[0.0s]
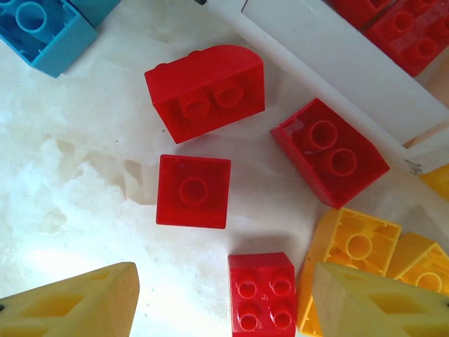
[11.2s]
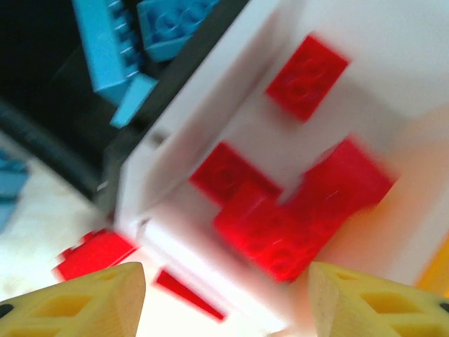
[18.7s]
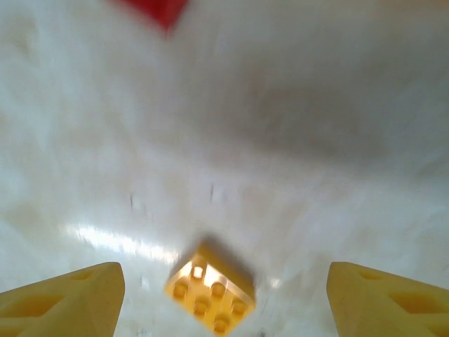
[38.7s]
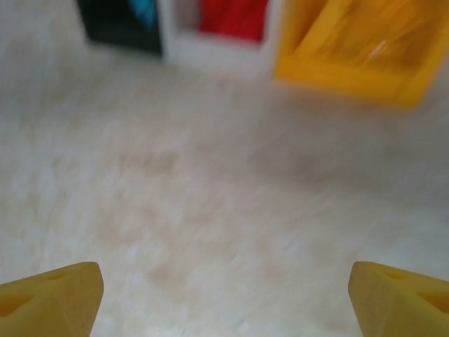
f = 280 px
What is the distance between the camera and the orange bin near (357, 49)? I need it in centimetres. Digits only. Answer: 24.0
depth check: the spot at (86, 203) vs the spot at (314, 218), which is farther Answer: spot at (86, 203)
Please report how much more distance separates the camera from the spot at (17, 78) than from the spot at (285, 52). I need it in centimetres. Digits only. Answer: 16.8
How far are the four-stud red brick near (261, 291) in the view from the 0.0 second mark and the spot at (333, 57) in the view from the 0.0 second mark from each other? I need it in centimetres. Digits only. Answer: 10.8
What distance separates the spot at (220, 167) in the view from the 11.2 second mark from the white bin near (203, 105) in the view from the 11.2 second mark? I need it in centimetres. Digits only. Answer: 5.6
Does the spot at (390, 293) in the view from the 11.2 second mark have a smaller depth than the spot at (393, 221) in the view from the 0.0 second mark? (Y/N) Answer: Y
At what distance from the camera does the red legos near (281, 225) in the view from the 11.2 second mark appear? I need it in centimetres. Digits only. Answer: 14.4
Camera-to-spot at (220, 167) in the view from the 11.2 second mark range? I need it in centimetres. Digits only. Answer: 16.6
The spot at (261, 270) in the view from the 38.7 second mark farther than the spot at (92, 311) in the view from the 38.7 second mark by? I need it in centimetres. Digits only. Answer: 15.7
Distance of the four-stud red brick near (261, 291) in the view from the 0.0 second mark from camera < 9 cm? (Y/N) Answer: N
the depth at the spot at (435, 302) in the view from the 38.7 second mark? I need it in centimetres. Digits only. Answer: 7.1
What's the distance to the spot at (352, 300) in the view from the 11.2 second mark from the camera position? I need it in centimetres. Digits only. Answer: 6.5
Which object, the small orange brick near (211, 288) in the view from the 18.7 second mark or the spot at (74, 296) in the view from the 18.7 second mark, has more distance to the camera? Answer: small orange brick near (211, 288) in the view from the 18.7 second mark
